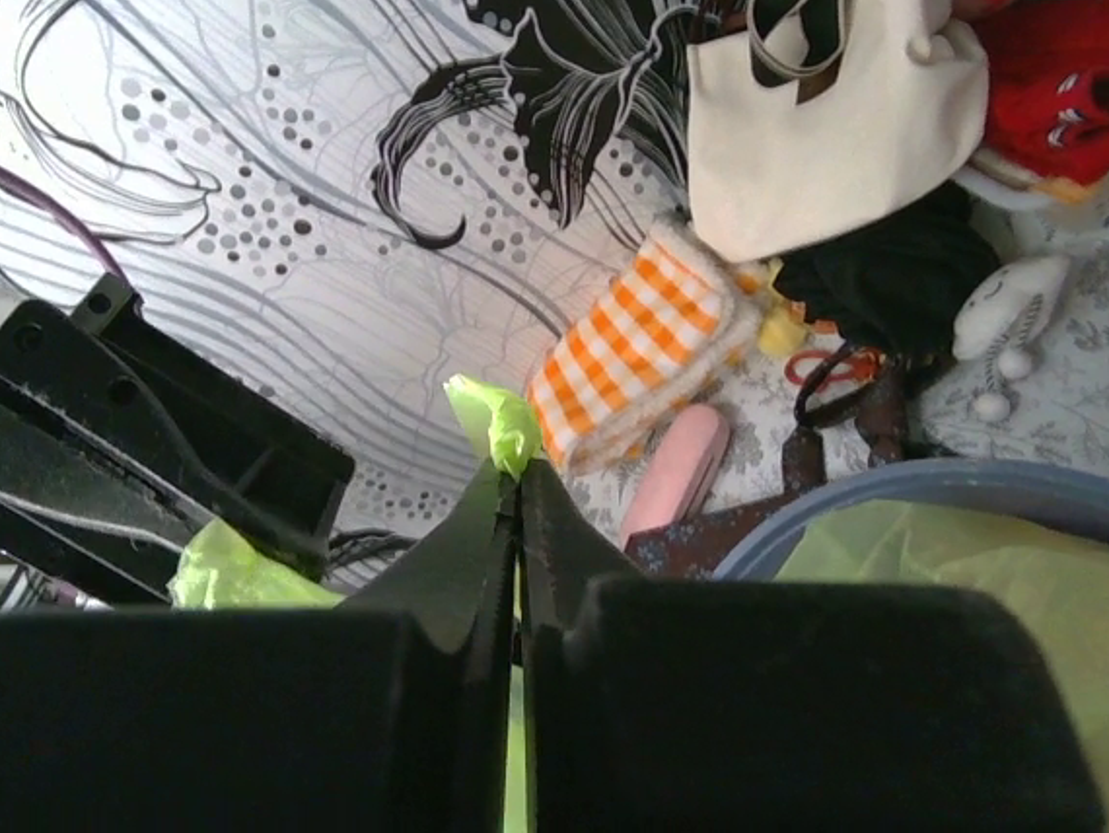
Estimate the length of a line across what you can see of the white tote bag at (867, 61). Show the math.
Physical size ≈ 24.5 cm
Endpoints: (690, 106), (974, 35)
Size in pixels = sqrt((974 - 690)^2 + (106 - 35)^2) = 293 px
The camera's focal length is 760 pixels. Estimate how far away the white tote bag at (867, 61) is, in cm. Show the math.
Distance from the camera = focal length * physical size / size in pixels = 760 * 24.5 / 293 = 63.5 cm
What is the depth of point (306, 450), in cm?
23.0
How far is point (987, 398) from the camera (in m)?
0.557
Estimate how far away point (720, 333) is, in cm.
70.5
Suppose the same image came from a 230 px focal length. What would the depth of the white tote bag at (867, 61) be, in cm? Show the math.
Distance from the camera = focal length * physical size / size in pixels = 230 * 24.5 / 293 = 19.2 cm
